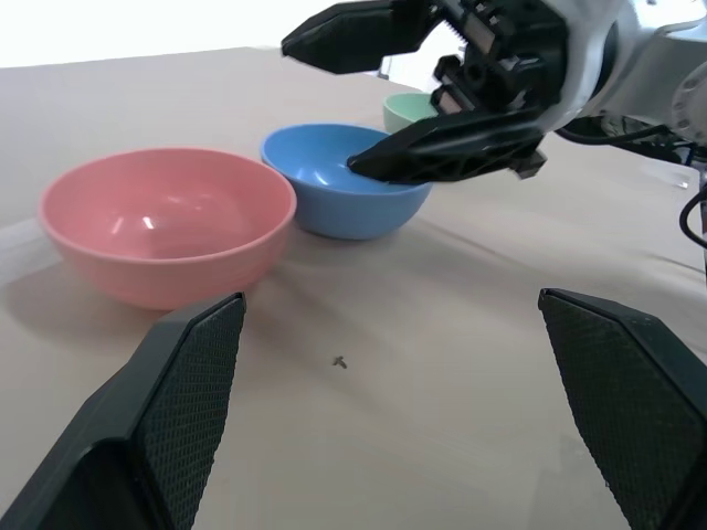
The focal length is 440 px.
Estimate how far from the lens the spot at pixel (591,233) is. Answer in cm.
39.7 cm
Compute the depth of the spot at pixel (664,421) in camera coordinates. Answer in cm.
6.3 cm
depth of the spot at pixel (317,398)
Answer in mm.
213 mm
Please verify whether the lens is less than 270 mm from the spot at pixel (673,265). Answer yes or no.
no
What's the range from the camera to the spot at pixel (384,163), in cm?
15.7 cm
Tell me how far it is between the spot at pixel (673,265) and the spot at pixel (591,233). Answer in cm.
6.9 cm
